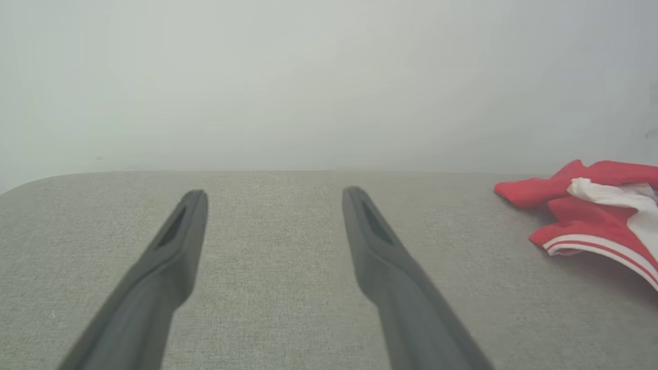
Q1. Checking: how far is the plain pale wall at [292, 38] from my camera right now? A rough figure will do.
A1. About 555 mm

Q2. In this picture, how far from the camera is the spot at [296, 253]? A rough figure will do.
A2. About 311 mm

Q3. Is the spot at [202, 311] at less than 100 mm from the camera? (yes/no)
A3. No

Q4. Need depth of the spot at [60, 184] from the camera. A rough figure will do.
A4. About 405 mm

